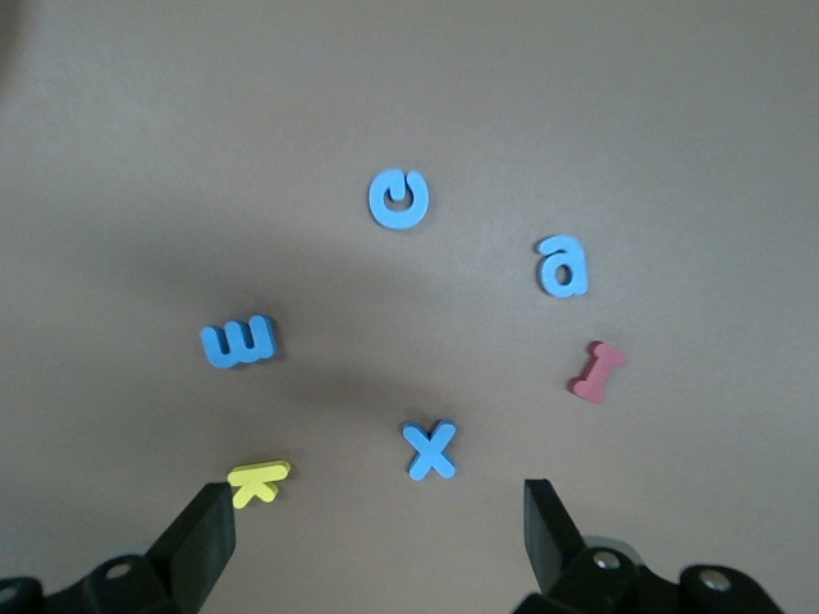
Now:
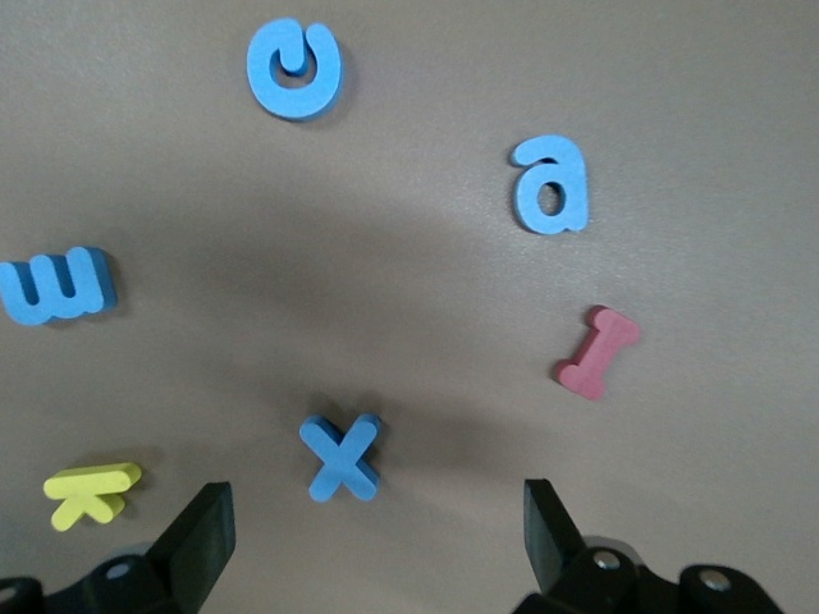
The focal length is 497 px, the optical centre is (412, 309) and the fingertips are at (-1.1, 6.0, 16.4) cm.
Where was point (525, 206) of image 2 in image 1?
[547, 280]
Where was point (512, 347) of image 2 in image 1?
[541, 370]
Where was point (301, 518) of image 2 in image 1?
[405, 492]
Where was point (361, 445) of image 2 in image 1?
[444, 440]
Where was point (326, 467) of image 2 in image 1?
[421, 456]
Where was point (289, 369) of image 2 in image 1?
[393, 391]
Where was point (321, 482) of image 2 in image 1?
[418, 467]
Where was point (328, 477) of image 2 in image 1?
[422, 463]
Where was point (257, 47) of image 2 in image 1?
[376, 187]
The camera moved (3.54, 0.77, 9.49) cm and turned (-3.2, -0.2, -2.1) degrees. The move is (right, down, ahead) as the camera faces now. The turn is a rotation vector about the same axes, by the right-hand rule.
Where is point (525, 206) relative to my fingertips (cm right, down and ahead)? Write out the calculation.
Same point in image 1: (547, 280)
Lens distortion: small
Without the rotation = (547, 280) rotated by (3.2, 0.2, 2.1) degrees = (551, 257)
Shift in y = 257 − 206 = 51 px
Pixels from centre = 257 − 309 = -52 px
Depth = (focal length × move down − pixels from centre × move ahead) ÷ shift = (497 × 0.77 − (-52) × 9.49) ÷ 51 = (382.69 − (-493.48)) ÷ 51 = 876.17 ÷ 51 = 17.2 cm
Right of the camera = (x − centre x) × depth ÷ focal length = (525 − 412) × 17.2 ÷ 497 = 3.9 cm
Down from the camera = (y − centre y) × depth ÷ focal length = (206 − 309) × 17.2 ÷ 497 = -3.6 cm
Offset = (right, down, depth) − fingertips = (3.9, -3.6, 17.2) − (-1.1, 6.0, 16.4) = (5.0, -9.6, 0.8) cm
Is that point where the fingertips would close? no
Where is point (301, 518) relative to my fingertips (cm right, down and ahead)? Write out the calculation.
Same point in image 1: (405, 492)
Lens distortion: small
Without the rotation = (405, 492) rotated by (3.2, 0.2, 2.1) degrees = (401, 461)
Shift in x = 401 − 301 = 100 px
Pixels from centre = 401 − 412 = -11 px
Depth = (focal length × move right − pixels from centre × move ahead) ÷ shift = (497 × 3.54 − (-11) × 9.49) ÷ 100 = (1759.38 − (-104.39)) ÷ 100 = 1863.77 ÷ 100 = 18.6 cm
Right of the camera = (x − centre x) × depth ÷ focal length = (301 − 412) × 18.6 ÷ 497 = -4.2 cm
Down from the camera = (y − centre y) × depth ÷ focal length = (518 − 309) × 18.6 ÷ 497 = 7.8 cm
Offset = (right, down, depth) − fingertips = (-4.2, 7.8, 18.6) − (-1.1, 6.0, 16.4) = (-3.1, 1.8, 2.2) cm
Is that point where the fingertips would close? no
